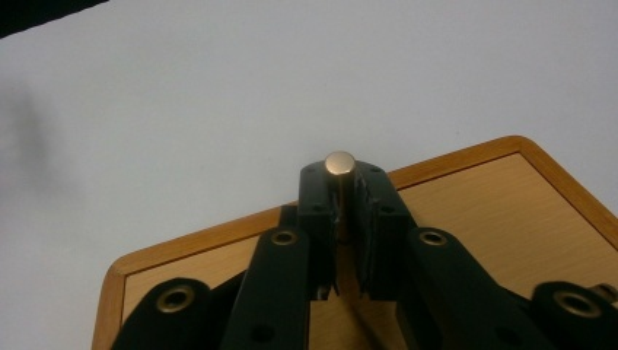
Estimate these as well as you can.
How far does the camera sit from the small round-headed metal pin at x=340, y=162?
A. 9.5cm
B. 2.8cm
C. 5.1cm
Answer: A
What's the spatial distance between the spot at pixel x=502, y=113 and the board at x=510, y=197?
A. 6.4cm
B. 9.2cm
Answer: B
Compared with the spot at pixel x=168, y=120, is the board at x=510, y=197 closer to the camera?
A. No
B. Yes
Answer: B
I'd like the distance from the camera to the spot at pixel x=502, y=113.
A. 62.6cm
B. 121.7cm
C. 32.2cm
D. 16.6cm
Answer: D
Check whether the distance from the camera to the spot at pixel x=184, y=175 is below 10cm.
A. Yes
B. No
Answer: B
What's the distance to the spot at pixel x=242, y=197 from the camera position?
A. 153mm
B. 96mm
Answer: A
